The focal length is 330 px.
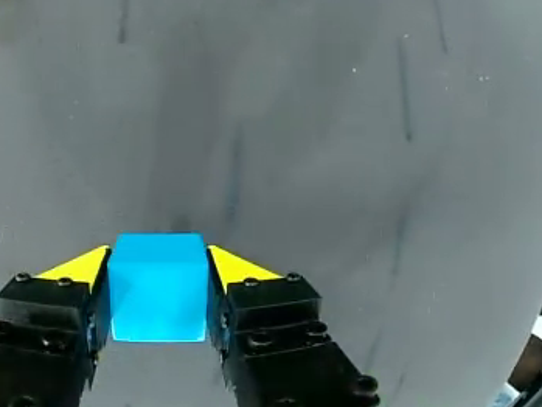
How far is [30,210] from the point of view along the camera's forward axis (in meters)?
0.12

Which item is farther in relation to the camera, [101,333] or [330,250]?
[330,250]

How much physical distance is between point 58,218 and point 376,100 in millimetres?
148

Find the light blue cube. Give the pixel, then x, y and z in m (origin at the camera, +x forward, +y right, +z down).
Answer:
[157,291], at (0.091, -0.031, 0.027)

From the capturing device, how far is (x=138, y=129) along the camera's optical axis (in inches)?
4.69

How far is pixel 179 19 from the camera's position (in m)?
0.11

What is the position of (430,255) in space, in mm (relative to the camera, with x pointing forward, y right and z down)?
(159, 86, 31)

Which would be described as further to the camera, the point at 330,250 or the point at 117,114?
the point at 330,250

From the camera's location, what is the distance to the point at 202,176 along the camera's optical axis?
0.418 ft

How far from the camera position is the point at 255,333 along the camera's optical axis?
7.3 centimetres

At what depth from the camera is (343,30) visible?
5.09 inches

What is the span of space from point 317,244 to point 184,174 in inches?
2.54

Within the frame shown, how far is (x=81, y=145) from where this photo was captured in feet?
0.38

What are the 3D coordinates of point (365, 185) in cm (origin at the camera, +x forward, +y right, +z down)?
(14.3, 4.3, -0.6)

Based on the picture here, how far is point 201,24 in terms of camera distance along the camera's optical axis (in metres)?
0.12

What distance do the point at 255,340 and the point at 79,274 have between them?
0.160 feet

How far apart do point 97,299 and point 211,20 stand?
0.365 ft

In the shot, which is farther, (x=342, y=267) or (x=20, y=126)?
(x=342, y=267)
